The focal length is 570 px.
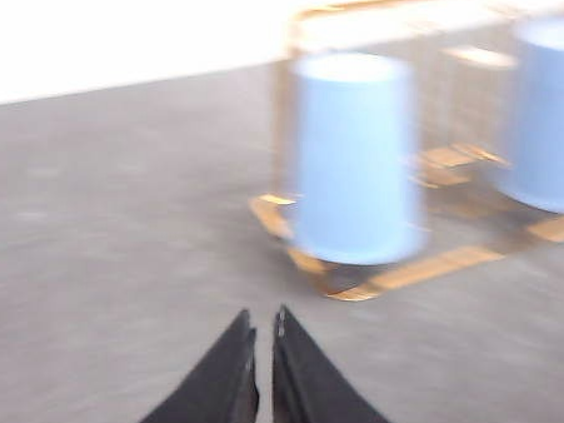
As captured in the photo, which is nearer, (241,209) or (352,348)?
(352,348)

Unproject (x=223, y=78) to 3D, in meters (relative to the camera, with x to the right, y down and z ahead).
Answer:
(-0.074, -0.169, 0.711)

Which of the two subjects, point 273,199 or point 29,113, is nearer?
point 273,199

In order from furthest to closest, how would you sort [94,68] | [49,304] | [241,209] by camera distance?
[94,68] > [241,209] > [49,304]

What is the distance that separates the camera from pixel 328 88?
0.303 metres

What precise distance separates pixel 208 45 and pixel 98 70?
0.144m

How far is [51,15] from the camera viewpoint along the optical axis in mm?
639

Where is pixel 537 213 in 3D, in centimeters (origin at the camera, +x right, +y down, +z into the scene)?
(20.3, 0.1, 46.2)

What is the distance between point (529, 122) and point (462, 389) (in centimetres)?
18.2

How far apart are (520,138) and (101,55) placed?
19.70 inches

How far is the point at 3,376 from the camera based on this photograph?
12.93 inches

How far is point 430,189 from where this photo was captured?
49.2 cm

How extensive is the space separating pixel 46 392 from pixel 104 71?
18.63 inches

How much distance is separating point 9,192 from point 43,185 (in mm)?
28

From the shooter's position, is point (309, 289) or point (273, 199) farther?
point (273, 199)

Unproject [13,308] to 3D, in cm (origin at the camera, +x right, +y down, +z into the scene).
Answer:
(-17.7, 6.4, 37.3)

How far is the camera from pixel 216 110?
0.631 metres

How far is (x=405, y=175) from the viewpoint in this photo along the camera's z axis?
343mm

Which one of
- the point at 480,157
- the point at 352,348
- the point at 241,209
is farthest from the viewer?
the point at 480,157

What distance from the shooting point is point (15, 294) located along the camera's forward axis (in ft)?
1.263

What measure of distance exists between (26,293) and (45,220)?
87 mm

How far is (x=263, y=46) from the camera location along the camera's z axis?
76.4cm

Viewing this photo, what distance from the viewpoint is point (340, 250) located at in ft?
1.126
